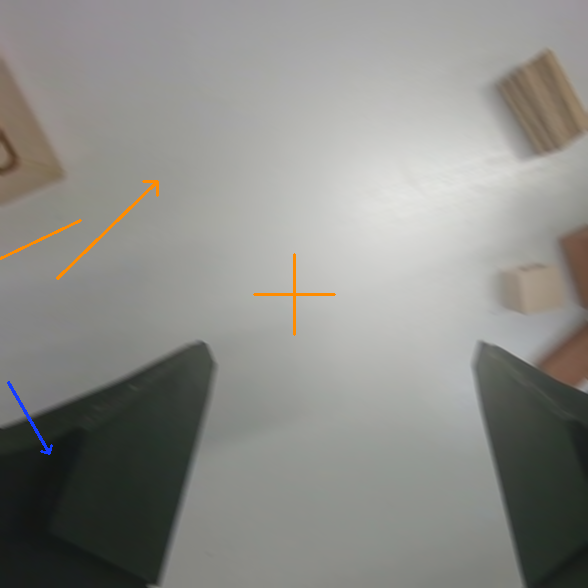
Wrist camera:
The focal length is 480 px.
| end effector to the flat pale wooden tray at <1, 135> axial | 138 mm |
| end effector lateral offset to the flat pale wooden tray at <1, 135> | Left: 176 mm |
